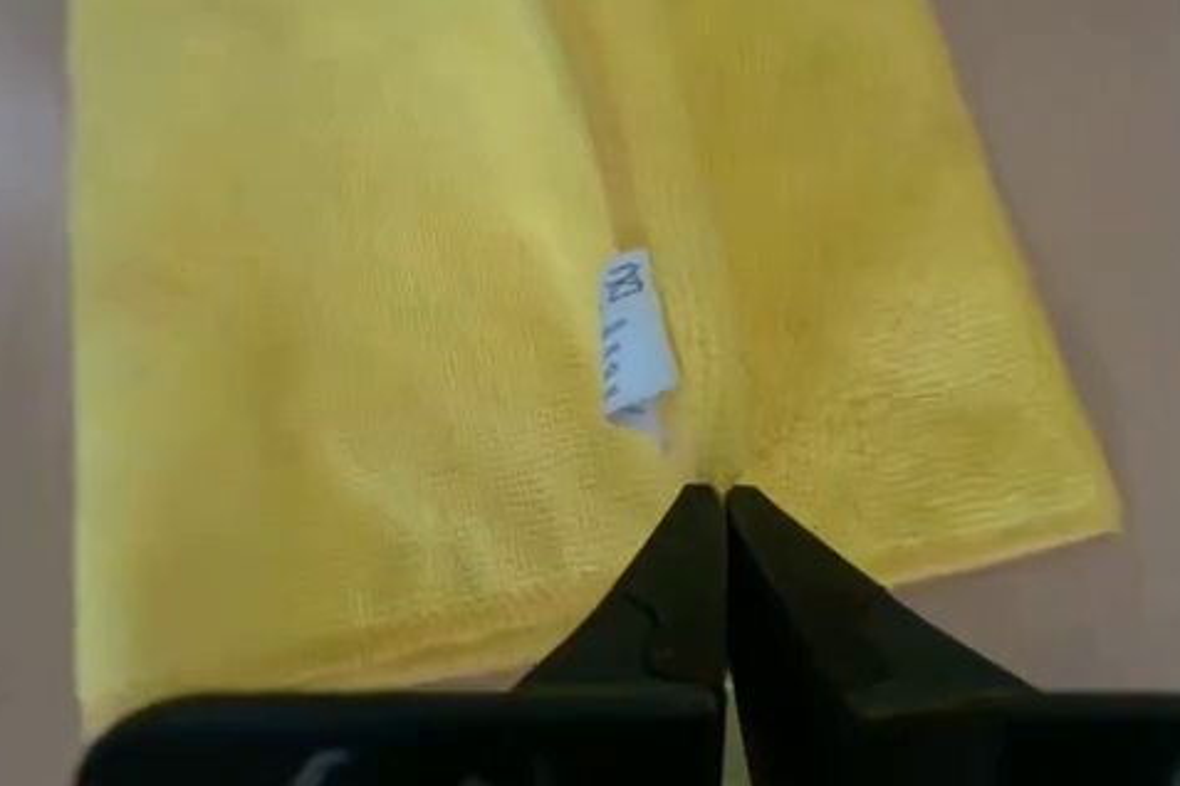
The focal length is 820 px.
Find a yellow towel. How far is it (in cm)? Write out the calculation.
Pixel: (394, 129)
Edges: (76, 341), (1043, 330)
Size in the image = √((1043 - 76)² + (341 - 330)²) = 967 px
Actual size ≈ 20.2 cm
Depth = focal length · actual size / size in the image = 820 · 20.2 / 967 = 17.1 cm
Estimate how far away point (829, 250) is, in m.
0.162
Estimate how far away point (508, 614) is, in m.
0.148
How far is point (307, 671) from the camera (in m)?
0.149
